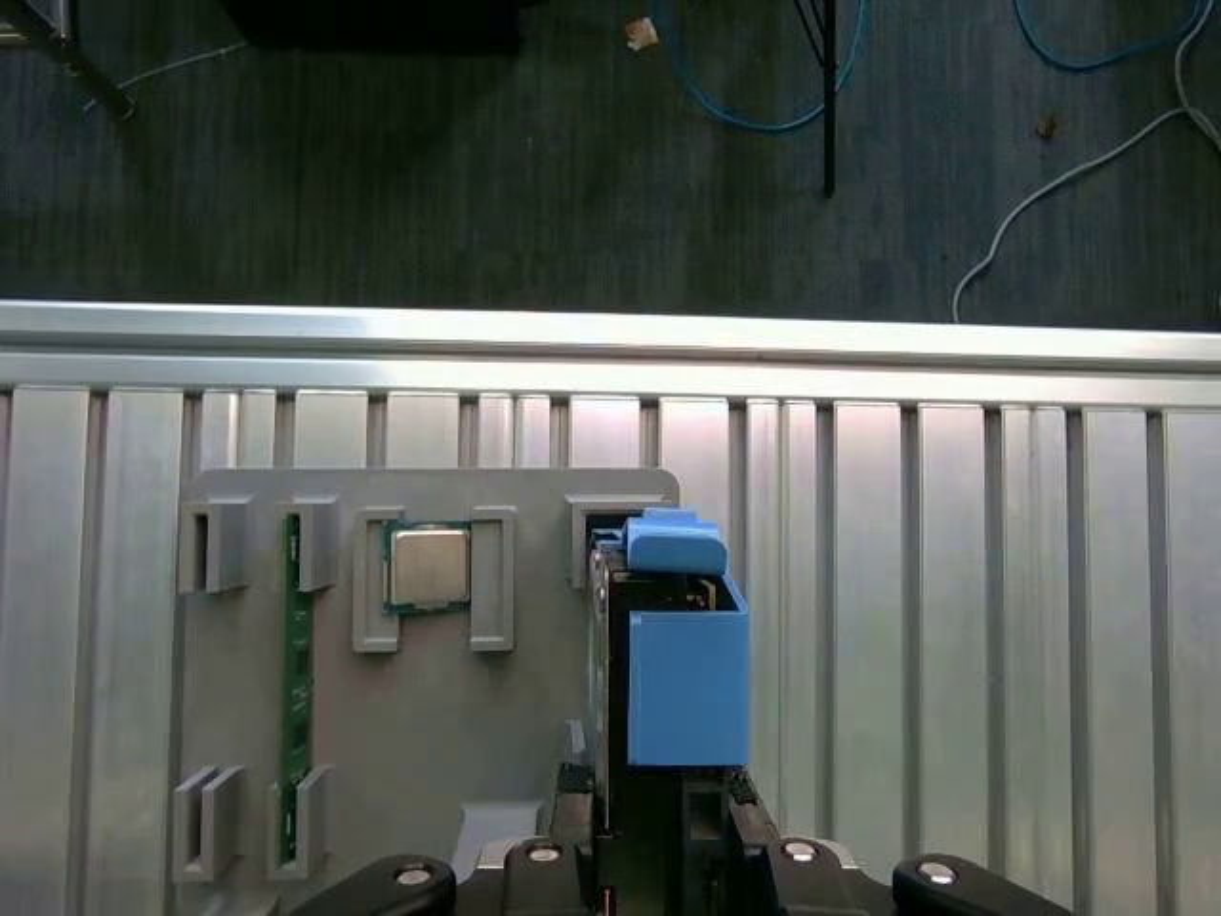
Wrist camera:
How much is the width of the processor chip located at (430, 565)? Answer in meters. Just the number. 0.031
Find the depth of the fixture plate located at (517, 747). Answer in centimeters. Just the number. 31.5
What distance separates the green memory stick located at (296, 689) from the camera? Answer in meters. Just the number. 0.295
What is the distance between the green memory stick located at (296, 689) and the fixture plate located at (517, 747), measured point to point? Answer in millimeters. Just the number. 92
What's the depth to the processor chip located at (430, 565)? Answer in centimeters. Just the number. 30.6
